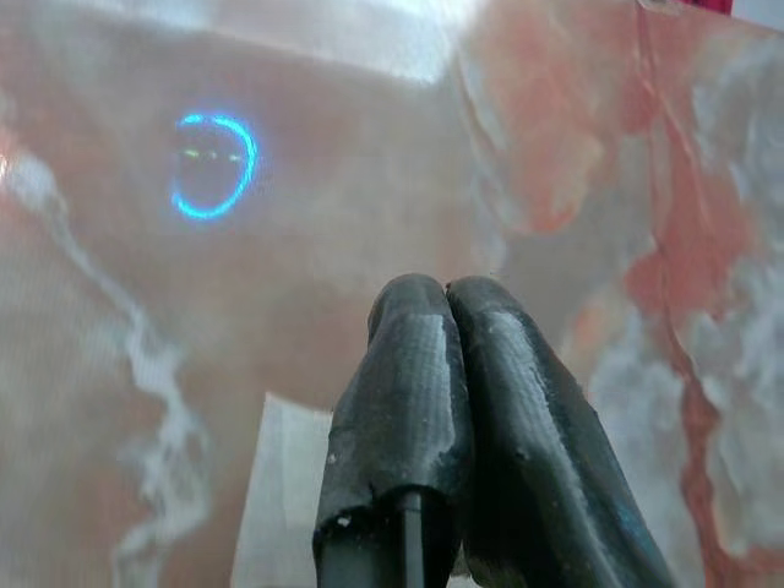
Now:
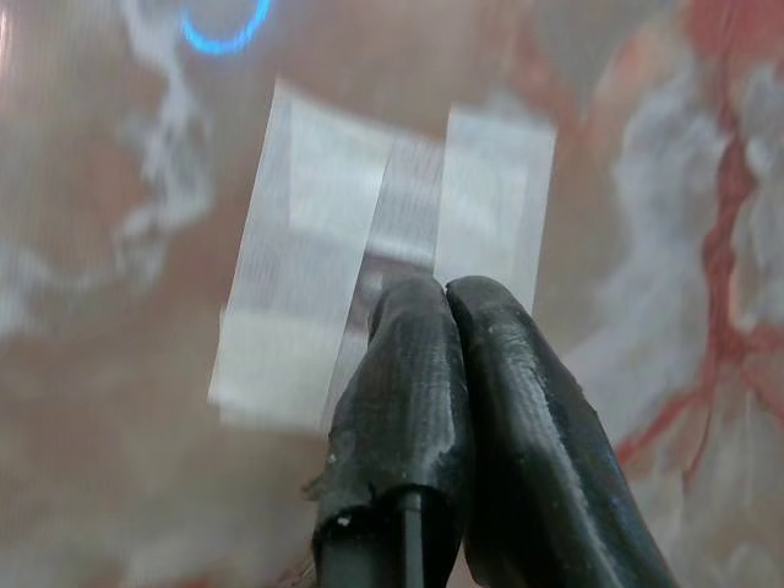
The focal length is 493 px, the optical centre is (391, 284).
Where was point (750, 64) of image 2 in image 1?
[688, 314]
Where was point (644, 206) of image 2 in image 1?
[619, 450]
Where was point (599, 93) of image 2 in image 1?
[562, 358]
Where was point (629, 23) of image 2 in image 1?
[579, 297]
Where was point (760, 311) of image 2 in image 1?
[747, 533]
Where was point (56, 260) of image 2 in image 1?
out of view
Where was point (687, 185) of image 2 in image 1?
[654, 425]
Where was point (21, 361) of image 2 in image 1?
out of view
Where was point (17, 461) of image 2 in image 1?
out of view
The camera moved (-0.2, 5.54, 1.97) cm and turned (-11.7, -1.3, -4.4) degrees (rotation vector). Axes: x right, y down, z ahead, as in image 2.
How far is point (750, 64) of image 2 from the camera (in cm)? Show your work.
Same point in image 1: (688, 314)
Lens distortion: small
Without the rotation = (688, 314) rotated by (11.7, 1.3, 4.4) degrees = (705, 236)
Parallax in y = 236 - 64 = 172 px
Pixels from centre = 236 - 284 = -48 px
Depth = (focal length * move down - pixels from centre * move ahead) / parallax = (493 * 5.54 - (-48) * 1.97) / 172 = (2731.22 - (-94.56)) / 172 = 2825.78 / 172 = 16.4 cm
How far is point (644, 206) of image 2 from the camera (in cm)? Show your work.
Same point in image 1: (619, 450)
Lens distortion: small
Without the rotation = (619, 450) rotated by (11.7, 1.3, 4.4) degrees = (612, 361)
Parallax in y = 361 - 206 = 155 px
Pixels from centre = 361 - 284 = 77 px
Depth = (focal length * move down - pixels from centre * move ahead) / parallax = (493 * 5.54 - 77 * 1.97) / 155 = (2731.22 - 151.69) / 155 = 2579.53 / 155 = 16.6 cm
